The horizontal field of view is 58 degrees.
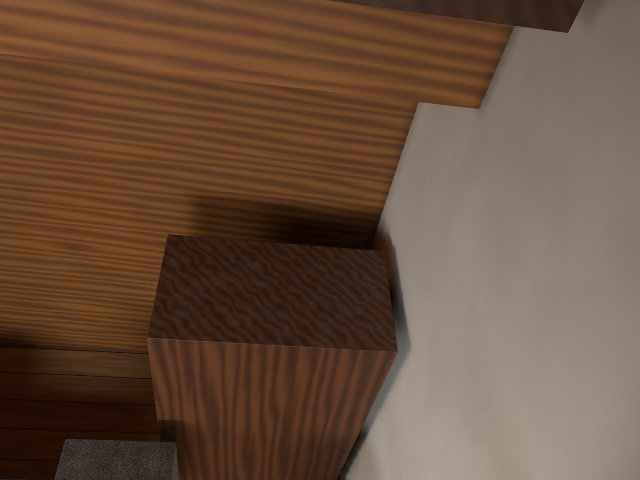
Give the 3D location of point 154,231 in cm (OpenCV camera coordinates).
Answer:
(-66.6, -3.4, 230.5)

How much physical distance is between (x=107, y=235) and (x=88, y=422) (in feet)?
3.177

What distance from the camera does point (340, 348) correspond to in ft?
5.531

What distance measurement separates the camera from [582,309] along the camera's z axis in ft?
2.935

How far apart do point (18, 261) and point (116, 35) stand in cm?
156.7

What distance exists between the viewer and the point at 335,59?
4.137 ft

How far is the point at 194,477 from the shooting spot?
94.96 inches

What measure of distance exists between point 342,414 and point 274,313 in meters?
0.523

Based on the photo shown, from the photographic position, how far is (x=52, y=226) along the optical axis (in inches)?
89.25

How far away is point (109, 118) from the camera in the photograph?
1.896m

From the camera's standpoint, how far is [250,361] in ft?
5.650

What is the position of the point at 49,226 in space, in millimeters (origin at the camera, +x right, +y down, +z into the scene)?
(-1071, -53, 2266)

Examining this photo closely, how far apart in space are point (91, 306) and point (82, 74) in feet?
4.136

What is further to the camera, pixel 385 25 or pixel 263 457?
pixel 263 457

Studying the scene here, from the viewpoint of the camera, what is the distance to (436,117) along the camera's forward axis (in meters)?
1.687

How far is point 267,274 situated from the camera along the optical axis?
72.02 inches

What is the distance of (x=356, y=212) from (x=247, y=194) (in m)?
0.433

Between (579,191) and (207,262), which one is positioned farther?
(207,262)

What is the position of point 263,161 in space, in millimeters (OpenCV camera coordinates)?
(-202, -281, 2051)

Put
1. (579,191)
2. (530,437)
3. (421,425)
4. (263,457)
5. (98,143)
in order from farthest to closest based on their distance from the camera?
(263,457), (98,143), (421,425), (530,437), (579,191)

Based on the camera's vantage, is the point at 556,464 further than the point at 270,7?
No

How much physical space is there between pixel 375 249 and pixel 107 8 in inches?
56.37

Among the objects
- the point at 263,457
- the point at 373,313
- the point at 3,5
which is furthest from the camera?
the point at 263,457
